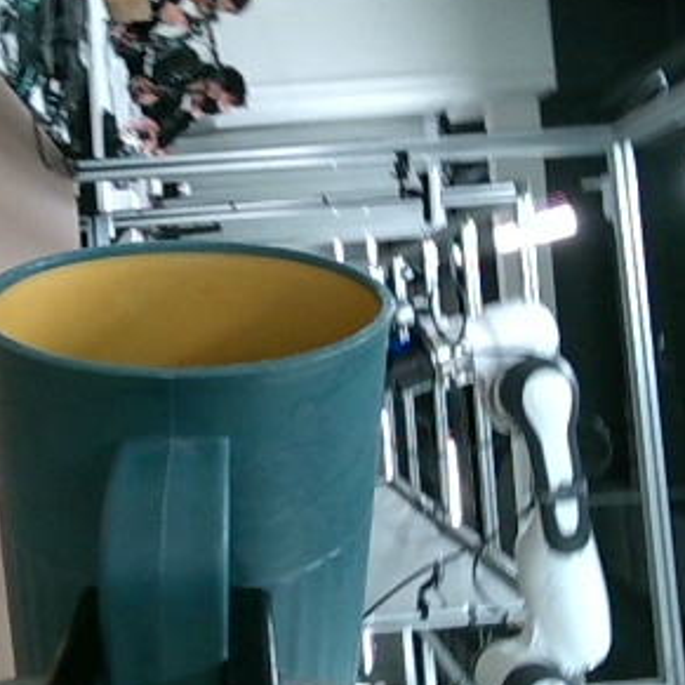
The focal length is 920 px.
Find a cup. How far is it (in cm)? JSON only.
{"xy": [184, 391], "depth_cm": 14.1}
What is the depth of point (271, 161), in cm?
192.6
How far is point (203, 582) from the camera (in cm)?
12.7
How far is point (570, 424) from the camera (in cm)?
117.7
